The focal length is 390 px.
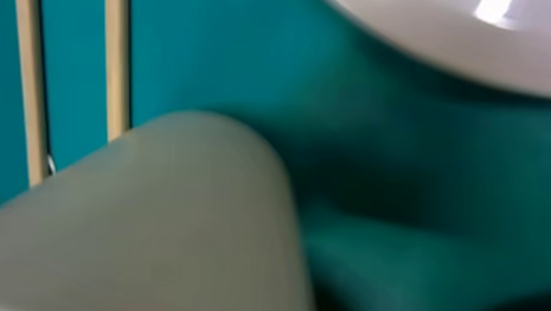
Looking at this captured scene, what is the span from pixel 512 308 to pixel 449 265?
20mm

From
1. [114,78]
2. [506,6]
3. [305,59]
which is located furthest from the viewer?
[114,78]

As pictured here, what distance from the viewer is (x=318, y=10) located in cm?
11.3

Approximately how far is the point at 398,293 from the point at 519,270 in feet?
0.108

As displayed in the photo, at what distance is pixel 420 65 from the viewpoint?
10.6cm

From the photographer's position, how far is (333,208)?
120mm

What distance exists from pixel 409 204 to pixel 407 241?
1.1 cm

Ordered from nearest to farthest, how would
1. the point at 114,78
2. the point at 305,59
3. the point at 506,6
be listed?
1. the point at 506,6
2. the point at 305,59
3. the point at 114,78

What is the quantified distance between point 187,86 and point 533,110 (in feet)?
0.331

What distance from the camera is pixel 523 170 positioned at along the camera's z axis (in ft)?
0.334

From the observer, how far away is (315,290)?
12.5 cm

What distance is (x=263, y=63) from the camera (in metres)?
0.120

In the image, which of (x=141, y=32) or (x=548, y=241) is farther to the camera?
(x=141, y=32)

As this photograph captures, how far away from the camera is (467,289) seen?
4.34 inches

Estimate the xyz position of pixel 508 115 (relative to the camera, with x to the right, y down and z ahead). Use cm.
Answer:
(6.0, -1.0, 10.1)

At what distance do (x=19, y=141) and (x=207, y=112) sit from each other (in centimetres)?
8.8

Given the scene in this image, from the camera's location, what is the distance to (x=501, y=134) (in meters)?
0.102

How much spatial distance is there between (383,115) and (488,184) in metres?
0.033

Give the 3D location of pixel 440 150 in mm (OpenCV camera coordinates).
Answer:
(45, -1, 108)

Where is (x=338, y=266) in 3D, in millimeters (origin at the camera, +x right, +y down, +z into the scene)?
(20, 35, 122)

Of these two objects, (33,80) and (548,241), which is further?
(33,80)

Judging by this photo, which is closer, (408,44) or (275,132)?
(408,44)

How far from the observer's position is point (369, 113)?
0.112 meters
